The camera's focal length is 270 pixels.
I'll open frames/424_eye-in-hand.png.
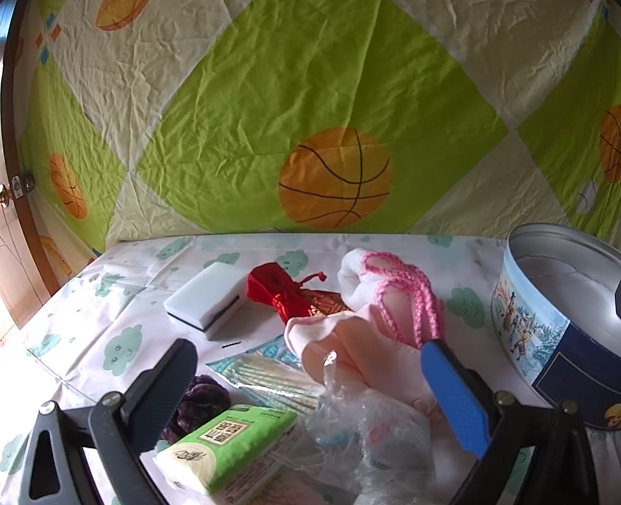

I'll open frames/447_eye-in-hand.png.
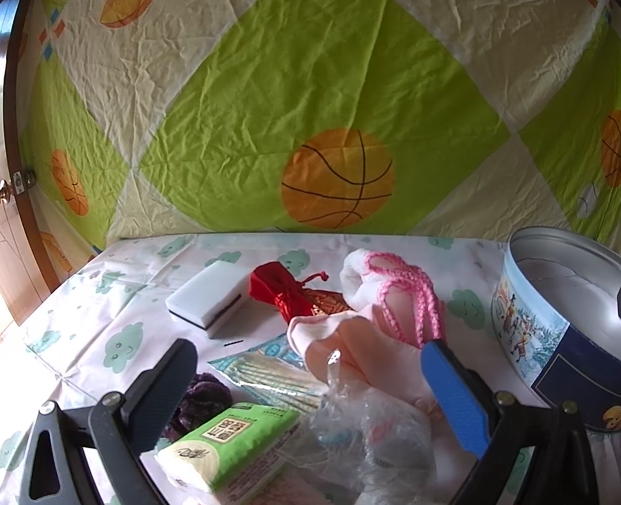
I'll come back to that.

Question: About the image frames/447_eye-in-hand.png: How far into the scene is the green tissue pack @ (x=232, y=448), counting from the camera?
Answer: Approx. 92 millimetres

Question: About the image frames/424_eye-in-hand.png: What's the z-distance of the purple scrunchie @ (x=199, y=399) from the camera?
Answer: Approx. 138 millimetres

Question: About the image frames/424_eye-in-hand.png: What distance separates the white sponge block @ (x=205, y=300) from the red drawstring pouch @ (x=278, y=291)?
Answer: Approx. 77 millimetres

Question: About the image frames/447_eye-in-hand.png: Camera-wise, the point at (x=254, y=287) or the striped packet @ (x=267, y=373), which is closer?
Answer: The striped packet @ (x=267, y=373)

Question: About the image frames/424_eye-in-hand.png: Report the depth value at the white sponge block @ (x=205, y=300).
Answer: Approx. 236 millimetres

